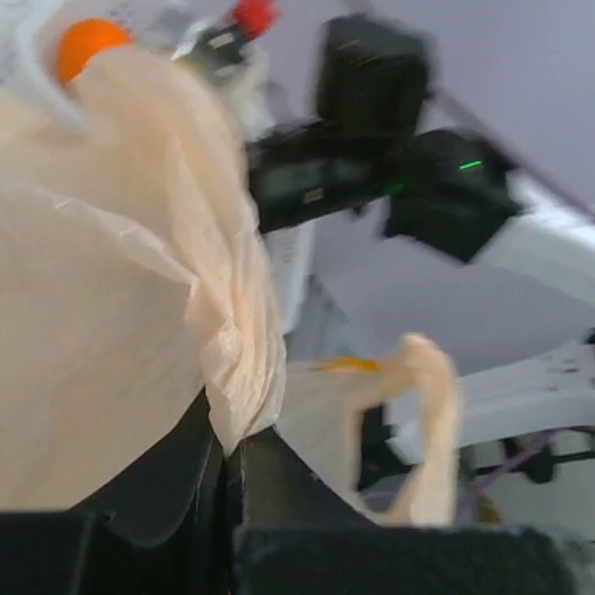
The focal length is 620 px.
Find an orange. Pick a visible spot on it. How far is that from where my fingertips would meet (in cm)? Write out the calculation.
Where the fingertips would meet: at (233, 388), depth: about 14.8 cm
Orange: at (87, 37), depth: about 54.9 cm
Forward = object depth - fingertip depth = 54.9 - 14.8 = 40.1 cm
Right of the fingertips: about -15.3 cm
Down from the fingertips: about -24.8 cm
Distance = sqrt(forward^2 + right^2 + down^2) = sqrt(40.1^2 + (-15.3)^2 + (-24.8)^2) = 49.6 cm
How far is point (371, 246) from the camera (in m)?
0.85
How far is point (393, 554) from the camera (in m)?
0.03
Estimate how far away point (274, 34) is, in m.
0.71
